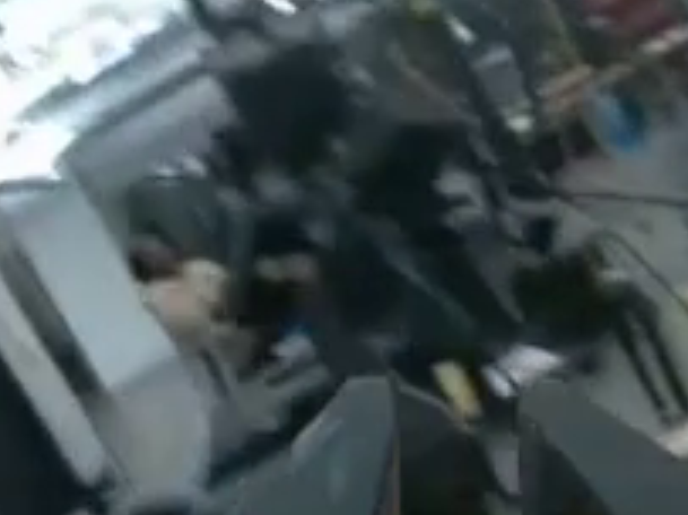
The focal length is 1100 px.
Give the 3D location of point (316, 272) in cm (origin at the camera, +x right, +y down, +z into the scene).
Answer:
(-1.4, 0.7, 55.9)

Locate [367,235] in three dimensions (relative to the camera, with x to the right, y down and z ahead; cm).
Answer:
(1.2, -1.1, 55.0)

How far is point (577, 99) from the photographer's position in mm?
4320

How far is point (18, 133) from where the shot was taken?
4.314 meters

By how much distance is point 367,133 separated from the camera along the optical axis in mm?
581

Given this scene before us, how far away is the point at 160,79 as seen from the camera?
4319mm

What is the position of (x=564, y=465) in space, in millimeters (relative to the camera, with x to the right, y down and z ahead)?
(18, 17, 88)

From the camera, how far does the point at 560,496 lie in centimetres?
8.9

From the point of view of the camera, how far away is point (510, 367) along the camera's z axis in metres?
0.526

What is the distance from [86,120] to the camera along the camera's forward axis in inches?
170.31

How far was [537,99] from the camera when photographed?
433.9 centimetres

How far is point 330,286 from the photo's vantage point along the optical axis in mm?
555
